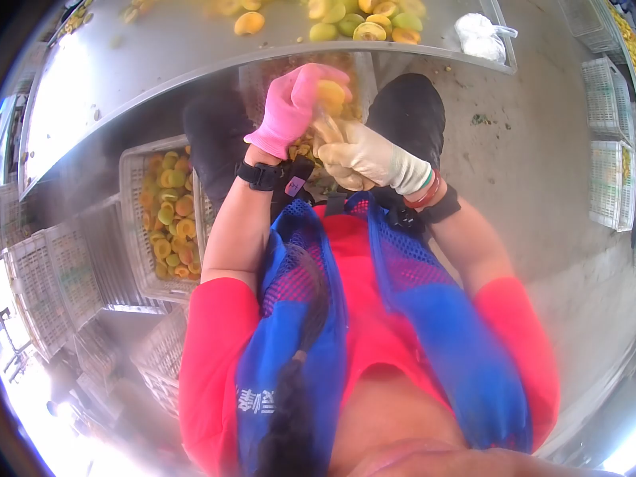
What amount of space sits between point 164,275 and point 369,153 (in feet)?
2.995

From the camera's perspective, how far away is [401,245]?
0.307m

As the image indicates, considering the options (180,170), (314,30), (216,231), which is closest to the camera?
(216,231)

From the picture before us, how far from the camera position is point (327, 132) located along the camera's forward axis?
0.892 ft

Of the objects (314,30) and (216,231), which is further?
(314,30)

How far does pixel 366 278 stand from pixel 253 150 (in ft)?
0.702

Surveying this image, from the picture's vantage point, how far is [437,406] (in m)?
0.134

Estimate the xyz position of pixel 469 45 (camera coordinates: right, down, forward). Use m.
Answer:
(0.309, -0.430, 0.326)

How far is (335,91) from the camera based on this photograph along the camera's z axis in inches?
9.45

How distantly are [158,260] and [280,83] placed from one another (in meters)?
0.864

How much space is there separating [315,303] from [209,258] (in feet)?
0.627

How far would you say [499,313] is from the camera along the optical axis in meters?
0.202

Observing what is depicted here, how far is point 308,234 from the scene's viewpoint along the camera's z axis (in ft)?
1.173

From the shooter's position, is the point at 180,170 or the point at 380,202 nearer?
the point at 380,202

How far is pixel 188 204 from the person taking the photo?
743 mm

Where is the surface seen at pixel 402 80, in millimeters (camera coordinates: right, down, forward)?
(160, -323, 396)

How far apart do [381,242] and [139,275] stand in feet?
2.955

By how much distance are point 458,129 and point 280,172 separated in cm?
81.3

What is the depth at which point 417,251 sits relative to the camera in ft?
0.969

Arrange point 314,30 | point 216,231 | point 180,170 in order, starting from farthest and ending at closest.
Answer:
point 180,170
point 314,30
point 216,231

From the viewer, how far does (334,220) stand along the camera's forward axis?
1.316ft

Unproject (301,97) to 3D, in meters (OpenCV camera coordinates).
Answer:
(-0.021, -0.148, 0.226)
